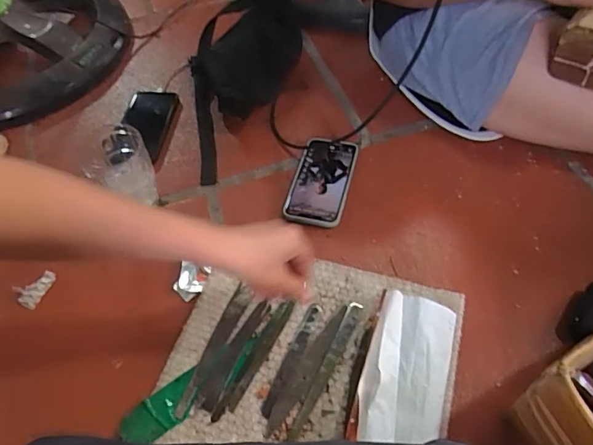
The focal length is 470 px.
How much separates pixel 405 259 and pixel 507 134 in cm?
25.4

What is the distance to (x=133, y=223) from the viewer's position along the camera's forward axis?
1.209ft

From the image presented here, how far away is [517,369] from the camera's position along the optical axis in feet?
1.637

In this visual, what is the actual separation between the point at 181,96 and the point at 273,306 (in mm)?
428

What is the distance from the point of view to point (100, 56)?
859 millimetres

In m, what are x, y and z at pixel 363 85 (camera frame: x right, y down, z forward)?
(0.117, -0.237, 0.817)

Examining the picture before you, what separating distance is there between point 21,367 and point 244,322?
10.08 inches

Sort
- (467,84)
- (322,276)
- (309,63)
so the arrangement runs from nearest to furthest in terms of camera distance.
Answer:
(322,276) < (467,84) < (309,63)

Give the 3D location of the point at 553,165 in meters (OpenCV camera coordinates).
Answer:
(0.361, -0.081, 0.662)

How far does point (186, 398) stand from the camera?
505 mm

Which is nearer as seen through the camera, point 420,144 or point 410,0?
point 410,0

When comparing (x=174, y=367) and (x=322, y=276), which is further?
(x=322, y=276)

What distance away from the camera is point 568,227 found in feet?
1.959

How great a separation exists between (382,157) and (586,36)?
0.928ft

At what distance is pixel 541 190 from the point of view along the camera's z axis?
0.639 meters

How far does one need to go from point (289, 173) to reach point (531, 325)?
37.5 cm

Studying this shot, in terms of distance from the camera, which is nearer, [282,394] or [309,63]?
[282,394]

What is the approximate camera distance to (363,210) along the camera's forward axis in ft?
2.094

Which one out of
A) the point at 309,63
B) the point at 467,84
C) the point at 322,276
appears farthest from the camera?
the point at 309,63

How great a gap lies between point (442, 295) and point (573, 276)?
6.02 inches

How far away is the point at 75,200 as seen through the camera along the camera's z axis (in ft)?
1.146

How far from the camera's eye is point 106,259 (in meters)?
0.609

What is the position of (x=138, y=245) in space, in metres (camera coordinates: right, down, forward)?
(-0.126, 0.018, 0.378)
